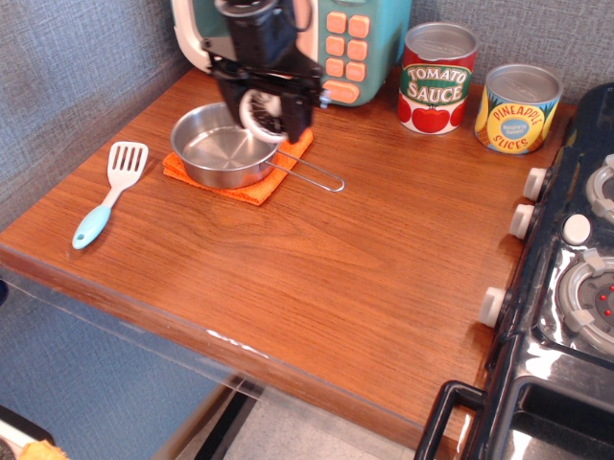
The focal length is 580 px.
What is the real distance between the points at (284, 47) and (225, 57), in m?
0.043
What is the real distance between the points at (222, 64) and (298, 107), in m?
0.071
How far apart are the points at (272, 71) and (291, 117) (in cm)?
3.8
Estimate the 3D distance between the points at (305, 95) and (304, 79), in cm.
1.1
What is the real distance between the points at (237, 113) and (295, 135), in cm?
5.2
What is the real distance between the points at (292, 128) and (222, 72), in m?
0.067
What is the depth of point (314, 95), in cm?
41.7
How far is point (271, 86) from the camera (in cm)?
43.2
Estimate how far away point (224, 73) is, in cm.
43.7
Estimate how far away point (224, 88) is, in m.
0.446
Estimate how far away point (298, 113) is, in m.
0.427
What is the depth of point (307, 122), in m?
0.464
